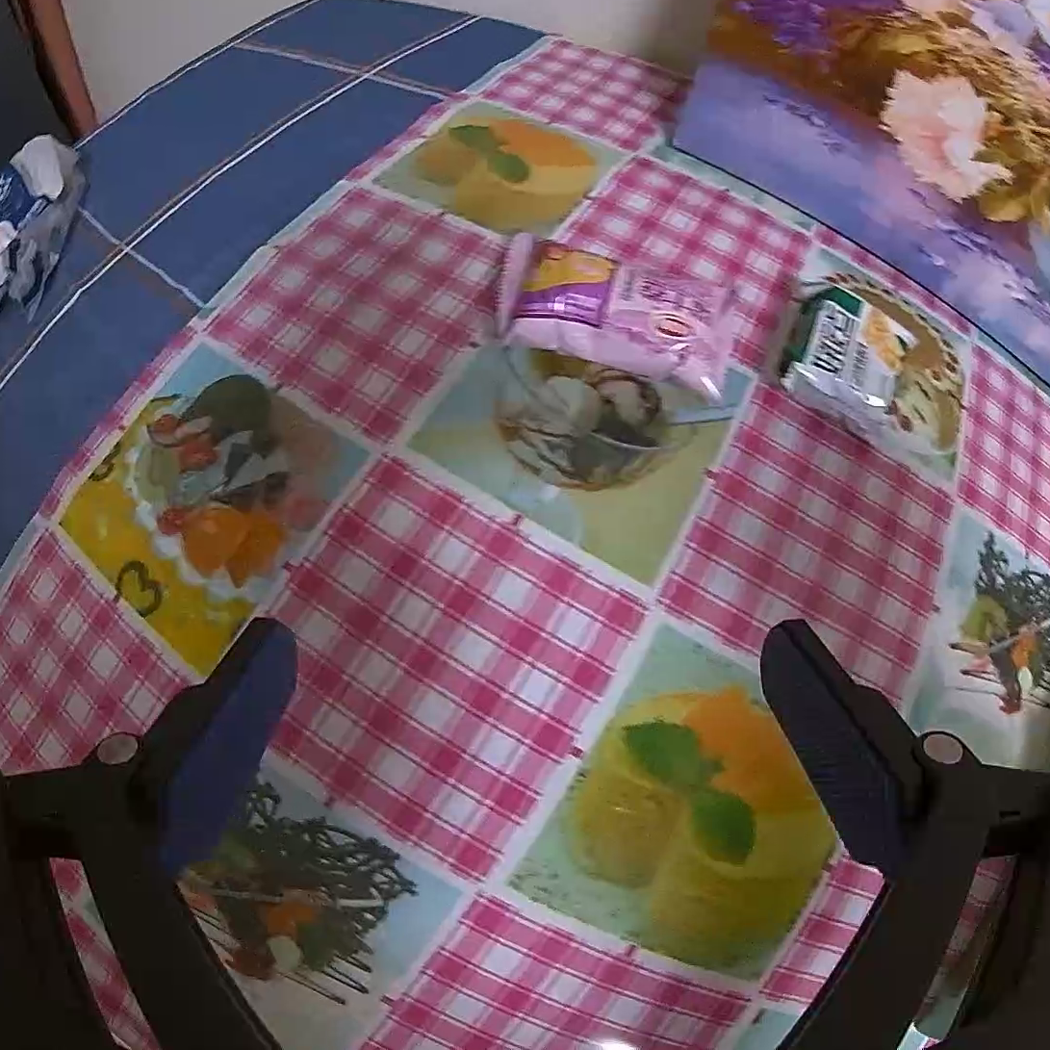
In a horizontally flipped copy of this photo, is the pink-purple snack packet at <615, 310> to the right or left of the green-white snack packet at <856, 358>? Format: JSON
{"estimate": "right"}

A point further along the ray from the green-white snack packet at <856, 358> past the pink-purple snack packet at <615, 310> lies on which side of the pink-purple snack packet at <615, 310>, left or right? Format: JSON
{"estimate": "left"}

